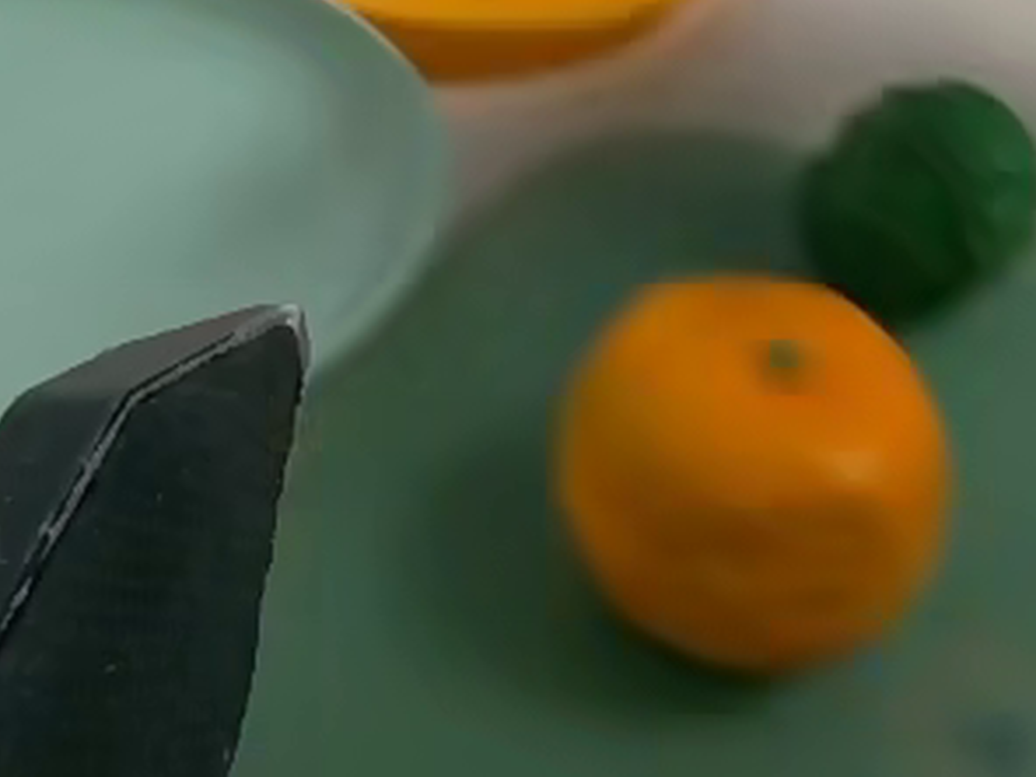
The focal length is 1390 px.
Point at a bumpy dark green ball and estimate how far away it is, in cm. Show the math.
Pixel: (925, 194)
Edges: (847, 126), (995, 274)
Size in the image = √((995 - 847)² + (274 - 126)²) = 209 px
Real size ≈ 4.8 cm
Distance = focal length × real size / size in the image = 1390 × 4.8 / 209 = 31.9 cm
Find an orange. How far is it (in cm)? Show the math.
Pixel: (754, 470)
Edges: (558, 474), (950, 474)
Size in the image = 950 - 558 = 392 px
Real size ≈ 6.8 cm
Distance = focal length × real size / size in the image = 1390 × 6.8 / 392 = 24.1 cm
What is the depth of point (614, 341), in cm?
24.3
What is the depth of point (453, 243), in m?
0.335
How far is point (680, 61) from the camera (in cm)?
41.7
